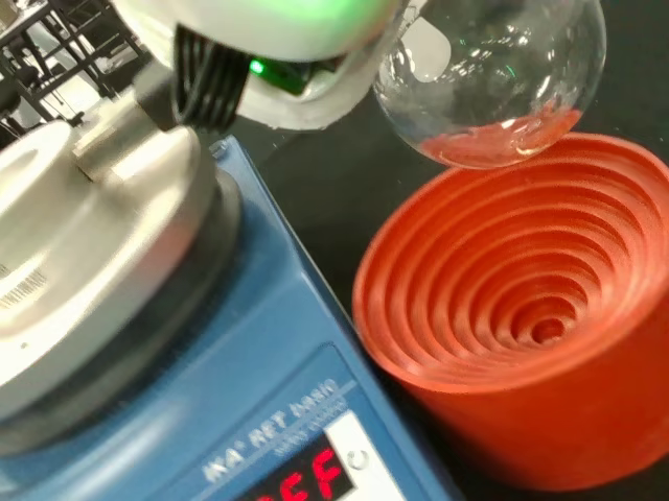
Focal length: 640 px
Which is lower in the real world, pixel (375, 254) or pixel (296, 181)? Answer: Pixel (296, 181) is lower.
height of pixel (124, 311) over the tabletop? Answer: Its height is 0.083 m.
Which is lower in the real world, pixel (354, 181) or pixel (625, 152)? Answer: It's pixel (354, 181).
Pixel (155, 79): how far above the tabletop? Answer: Its height is 0.118 m.
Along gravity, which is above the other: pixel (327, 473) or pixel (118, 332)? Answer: It's pixel (118, 332).
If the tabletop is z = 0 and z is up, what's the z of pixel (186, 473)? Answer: It's 0.055 m up.
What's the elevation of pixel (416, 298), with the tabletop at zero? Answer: It's 0.034 m up.
